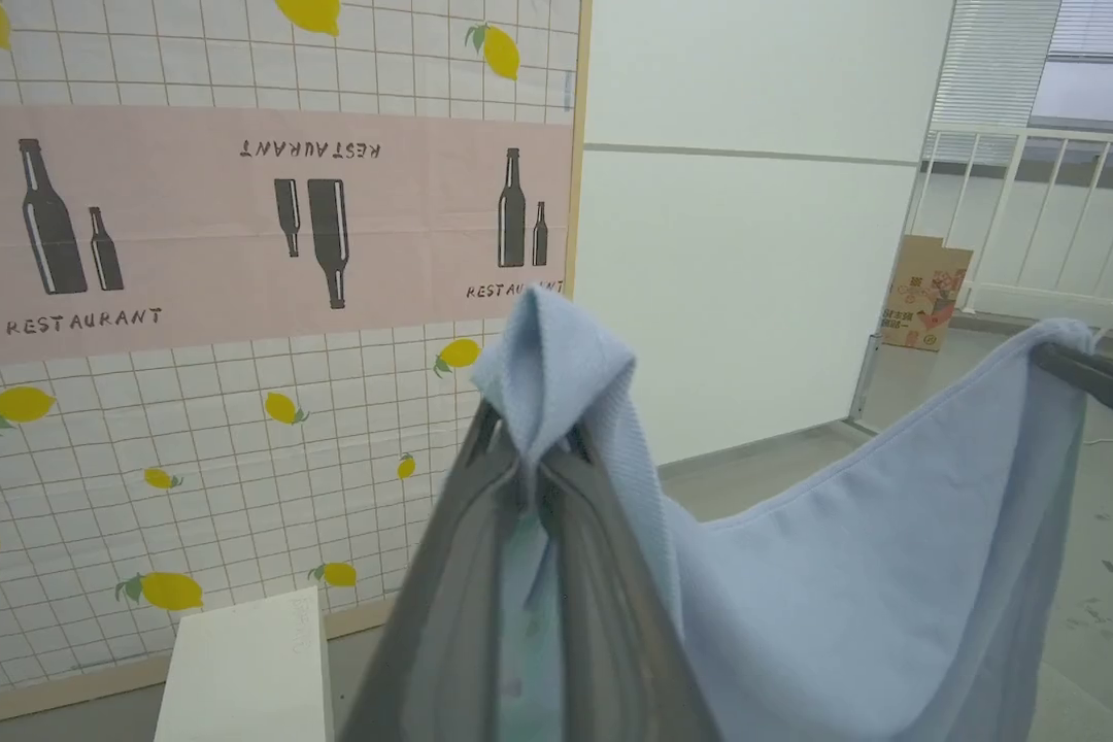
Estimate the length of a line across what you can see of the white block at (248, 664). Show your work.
Real span ≈ 24.4 cm
Opposite edges: (170, 664), (328, 664)
Apparent span = 328 − 170 = 158 px
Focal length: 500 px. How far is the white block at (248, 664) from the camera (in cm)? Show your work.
Depth = focal length × real span ÷ apparent span = 500 × 24.4 ÷ 158 = 77.2 cm
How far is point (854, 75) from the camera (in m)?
1.171
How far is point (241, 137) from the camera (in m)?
0.619
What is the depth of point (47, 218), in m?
0.571
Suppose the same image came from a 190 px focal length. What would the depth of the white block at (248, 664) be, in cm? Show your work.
Depth = focal length × real span ÷ apparent span = 190 × 24.4 ÷ 158 = 29.3 cm
